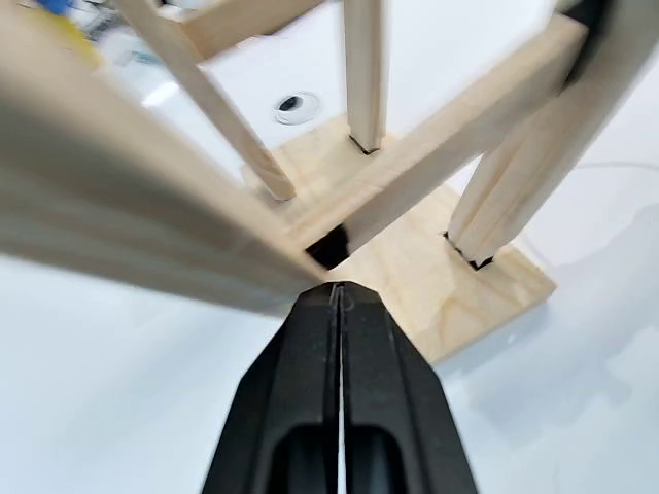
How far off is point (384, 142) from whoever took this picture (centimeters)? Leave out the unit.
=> 29.6
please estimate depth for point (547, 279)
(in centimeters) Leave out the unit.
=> 20.4
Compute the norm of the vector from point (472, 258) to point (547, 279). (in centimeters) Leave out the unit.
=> 4.7
